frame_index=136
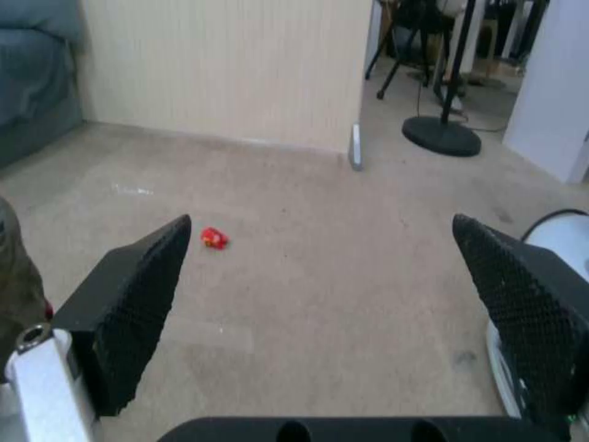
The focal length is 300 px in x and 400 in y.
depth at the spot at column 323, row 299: 69cm.
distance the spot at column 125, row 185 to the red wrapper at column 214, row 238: 43cm.
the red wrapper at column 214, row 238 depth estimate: 79cm.
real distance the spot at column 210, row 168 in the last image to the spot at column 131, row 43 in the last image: 57cm.
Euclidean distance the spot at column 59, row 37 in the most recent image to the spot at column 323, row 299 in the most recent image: 130cm.
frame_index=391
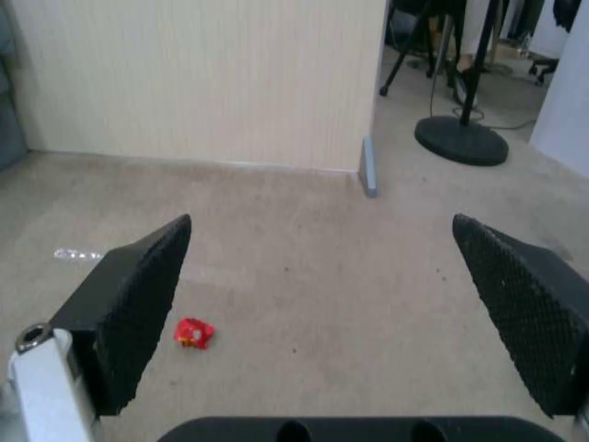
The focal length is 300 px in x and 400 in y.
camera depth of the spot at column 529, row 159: 129cm.
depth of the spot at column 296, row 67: 96cm.
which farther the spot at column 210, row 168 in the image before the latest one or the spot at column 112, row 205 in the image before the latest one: The spot at column 210, row 168 in the image before the latest one.
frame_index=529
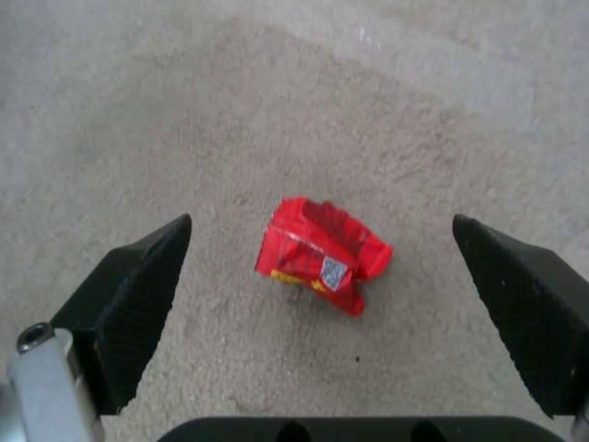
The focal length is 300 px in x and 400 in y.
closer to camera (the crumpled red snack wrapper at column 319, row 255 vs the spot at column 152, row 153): The crumpled red snack wrapper at column 319, row 255.
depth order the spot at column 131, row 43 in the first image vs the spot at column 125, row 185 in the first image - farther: The spot at column 131, row 43 in the first image.
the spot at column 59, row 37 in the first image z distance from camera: 118cm.
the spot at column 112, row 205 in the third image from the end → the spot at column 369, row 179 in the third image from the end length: 88cm.
